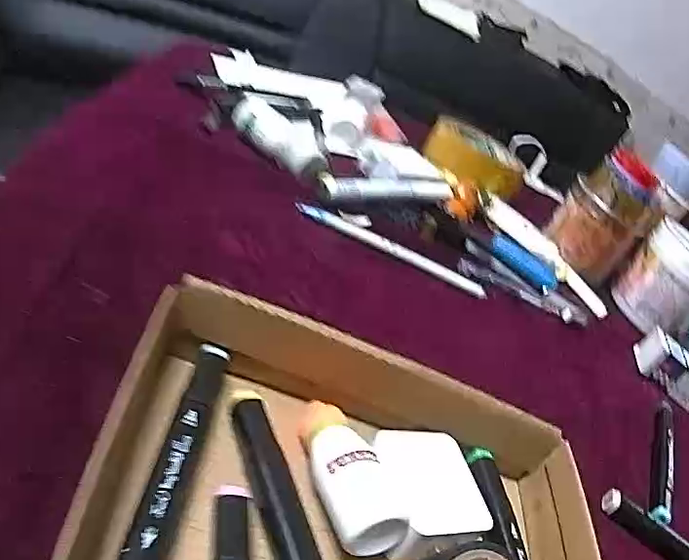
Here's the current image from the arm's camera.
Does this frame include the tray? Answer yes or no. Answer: yes
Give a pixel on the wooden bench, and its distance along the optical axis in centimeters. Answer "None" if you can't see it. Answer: None
